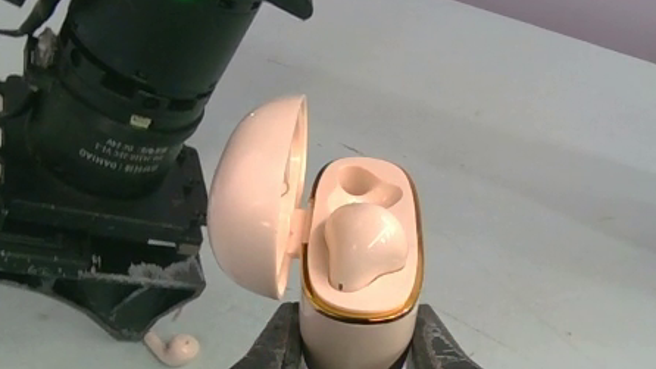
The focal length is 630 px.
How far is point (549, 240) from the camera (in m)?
0.427
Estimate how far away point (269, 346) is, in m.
0.116
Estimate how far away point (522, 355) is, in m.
0.353
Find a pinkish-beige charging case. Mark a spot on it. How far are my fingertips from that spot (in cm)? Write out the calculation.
Where the fingertips would meet: at (363, 316), depth ~ 14.9 cm
Pinkish-beige charging case: at (362, 272), depth ~ 10.8 cm
Forward = object depth - fingertip depth = 10.8 - 14.9 = -4.1 cm
Right of the fingertips ~ 0.1 cm
Down from the fingertips ~ -1.2 cm
Distance = sqrt(forward**2 + right**2 + down**2) = sqrt((-4.1)**2 + 0.1**2 + (-1.2)**2) = 4.3 cm
